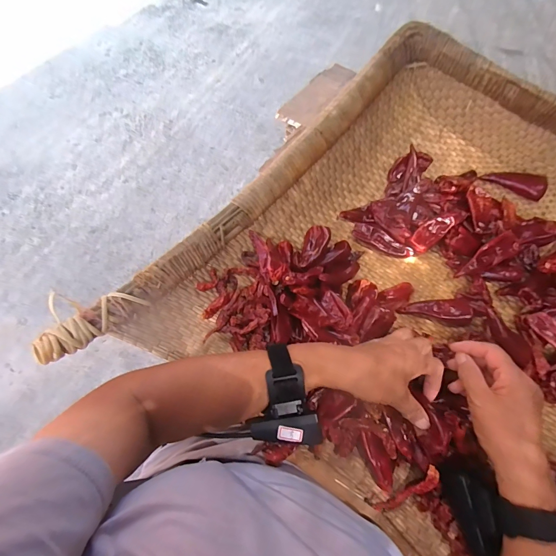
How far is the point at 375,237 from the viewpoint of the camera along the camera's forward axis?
495mm

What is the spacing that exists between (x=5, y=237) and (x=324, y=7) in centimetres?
188.3

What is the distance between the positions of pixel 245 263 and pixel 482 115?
0.441m

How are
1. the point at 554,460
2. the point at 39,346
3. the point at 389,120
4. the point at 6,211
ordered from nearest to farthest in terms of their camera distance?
1. the point at 39,346
2. the point at 554,460
3. the point at 389,120
4. the point at 6,211

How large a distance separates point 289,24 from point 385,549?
2068 mm

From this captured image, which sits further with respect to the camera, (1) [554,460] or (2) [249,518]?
(1) [554,460]

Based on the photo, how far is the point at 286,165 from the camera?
18.36 inches

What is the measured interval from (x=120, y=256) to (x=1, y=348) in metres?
0.366

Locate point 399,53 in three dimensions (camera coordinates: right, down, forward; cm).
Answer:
(18.2, -33.4, 49.4)

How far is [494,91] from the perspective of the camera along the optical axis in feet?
1.580

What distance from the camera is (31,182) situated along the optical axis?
1.086 meters

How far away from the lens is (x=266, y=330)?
40.9 cm

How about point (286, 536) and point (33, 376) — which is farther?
point (33, 376)

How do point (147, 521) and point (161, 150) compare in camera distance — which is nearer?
point (147, 521)

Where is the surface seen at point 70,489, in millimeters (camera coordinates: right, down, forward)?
(-133, 136, 212)

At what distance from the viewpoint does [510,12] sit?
1863 mm

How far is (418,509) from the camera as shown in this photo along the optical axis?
342mm

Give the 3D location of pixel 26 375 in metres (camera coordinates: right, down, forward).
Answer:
(-0.612, 0.236, 0.805)

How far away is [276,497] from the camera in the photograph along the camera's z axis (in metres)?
0.264

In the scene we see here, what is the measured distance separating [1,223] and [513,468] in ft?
4.278

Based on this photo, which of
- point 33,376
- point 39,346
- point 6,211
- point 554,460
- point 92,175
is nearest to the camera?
point 39,346

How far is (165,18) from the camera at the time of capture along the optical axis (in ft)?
5.433

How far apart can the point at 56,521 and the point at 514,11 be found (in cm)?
276.1
